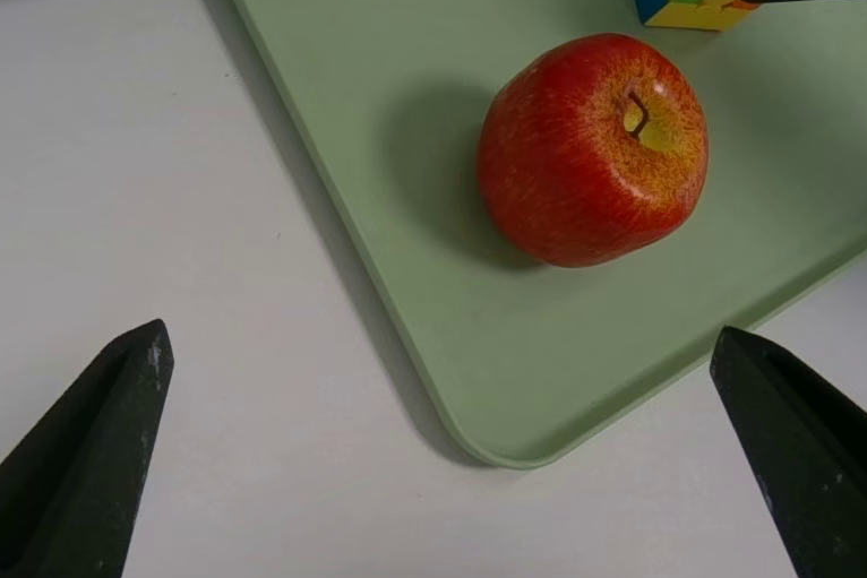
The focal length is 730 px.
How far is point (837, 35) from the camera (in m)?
0.401
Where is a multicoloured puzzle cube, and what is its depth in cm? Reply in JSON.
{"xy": [693, 6], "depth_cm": 33.5}
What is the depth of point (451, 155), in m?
0.291
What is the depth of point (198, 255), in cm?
24.9
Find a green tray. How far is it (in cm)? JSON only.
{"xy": [396, 36], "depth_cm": 29.2}
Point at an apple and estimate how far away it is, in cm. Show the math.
Pixel: (593, 136)
Edges: (482, 194), (699, 106)
Size in the image = sqrt((699 - 482)^2 + (194 - 106)^2) = 234 px
True size: about 8.0 cm
Distance = focal length * true size / size in the image = 730 * 8.0 / 234 = 25.0 cm
